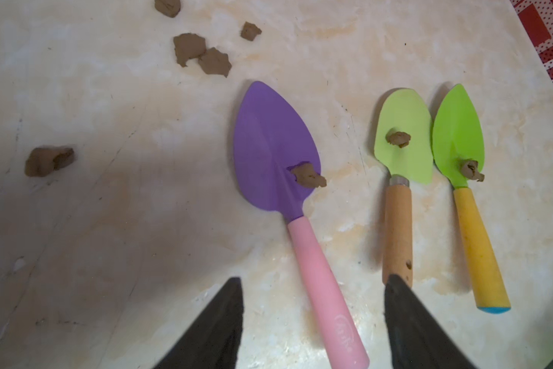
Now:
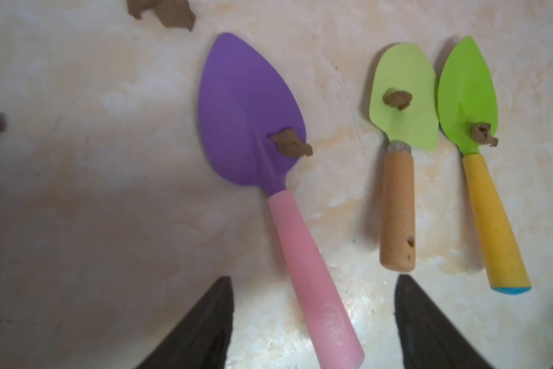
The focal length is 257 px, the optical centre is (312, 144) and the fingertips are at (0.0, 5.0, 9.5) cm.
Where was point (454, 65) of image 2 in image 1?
[447, 108]
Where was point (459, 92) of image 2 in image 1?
[451, 132]
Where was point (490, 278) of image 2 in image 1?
[476, 299]
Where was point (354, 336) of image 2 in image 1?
[361, 345]
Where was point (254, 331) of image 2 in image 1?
[274, 339]
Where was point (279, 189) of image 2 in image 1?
[298, 215]
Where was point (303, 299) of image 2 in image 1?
[318, 311]
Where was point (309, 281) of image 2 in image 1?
[323, 295]
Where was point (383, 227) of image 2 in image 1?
[385, 251]
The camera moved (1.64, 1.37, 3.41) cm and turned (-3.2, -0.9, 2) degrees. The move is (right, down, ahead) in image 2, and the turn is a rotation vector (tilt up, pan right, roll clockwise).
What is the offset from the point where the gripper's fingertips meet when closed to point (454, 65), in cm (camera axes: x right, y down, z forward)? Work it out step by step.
In image 1: (447, 108)
Lens distortion: small, but non-square pixels can throw off triangulation
Estimated depth ≈ 24.9 cm
Right of the camera ≈ 13.8 cm
Down from the camera ≈ -7.1 cm
Offset = (right, down, depth) - fingertips = (13.8, -7.1, 24.9) - (0.0, 5.0, 9.5) = (13.8, -12.1, 15.4) cm
Between the fingers? no
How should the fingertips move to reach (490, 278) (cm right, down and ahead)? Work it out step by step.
In image 1: (476, 299)
Lens distortion: small
With the camera's turn undone = (476, 299) rotated by (3.2, 0.9, -2) degrees = (482, 276)
Parallax in x = 482 - 490 = -8 px, too small to triangulate
Estimated depth ≈ 19.3 cm
Right of the camera ≈ 13.3 cm
Down from the camera ≈ 9.5 cm
Offset = (right, down, depth) - fingertips = (13.3, 9.5, 19.3) - (0.0, 5.0, 9.5) = (13.3, 4.5, 9.8) cm
Between the fingers? no
